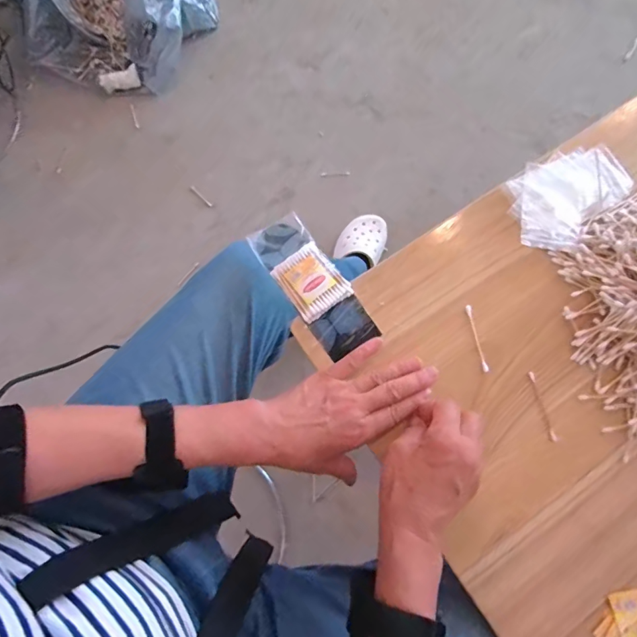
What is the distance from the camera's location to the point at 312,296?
1.480 feet

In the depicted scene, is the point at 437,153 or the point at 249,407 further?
the point at 437,153

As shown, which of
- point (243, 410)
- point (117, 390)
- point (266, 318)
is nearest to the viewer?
point (243, 410)

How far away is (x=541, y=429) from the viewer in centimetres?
43.4

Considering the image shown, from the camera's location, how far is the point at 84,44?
110.0cm

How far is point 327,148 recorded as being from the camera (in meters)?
1.09

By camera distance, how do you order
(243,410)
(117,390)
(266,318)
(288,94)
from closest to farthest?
(243,410) < (117,390) < (266,318) < (288,94)

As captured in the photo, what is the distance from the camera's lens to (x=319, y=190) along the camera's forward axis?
41.79 inches

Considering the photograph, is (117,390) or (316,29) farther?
(316,29)

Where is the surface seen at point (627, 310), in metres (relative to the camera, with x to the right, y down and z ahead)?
(0.309, -0.008, 0.428)

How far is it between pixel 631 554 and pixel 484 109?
99.8 cm

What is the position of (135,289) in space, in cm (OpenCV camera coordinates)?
(-43.4, -6.9, 101.7)

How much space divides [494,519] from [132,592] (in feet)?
1.05

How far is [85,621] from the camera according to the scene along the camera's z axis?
280mm

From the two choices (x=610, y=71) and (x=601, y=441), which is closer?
(x=601, y=441)

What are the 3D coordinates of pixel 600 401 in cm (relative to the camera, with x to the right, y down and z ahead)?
(28.7, 8.5, 43.7)

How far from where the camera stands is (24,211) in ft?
3.40

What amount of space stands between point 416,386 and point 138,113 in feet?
3.41

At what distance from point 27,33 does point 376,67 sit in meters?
0.86

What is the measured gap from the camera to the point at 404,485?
34.9 centimetres

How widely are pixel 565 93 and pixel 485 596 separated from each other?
1194mm

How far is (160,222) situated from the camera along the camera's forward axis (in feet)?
3.46

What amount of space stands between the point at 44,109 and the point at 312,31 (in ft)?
2.33
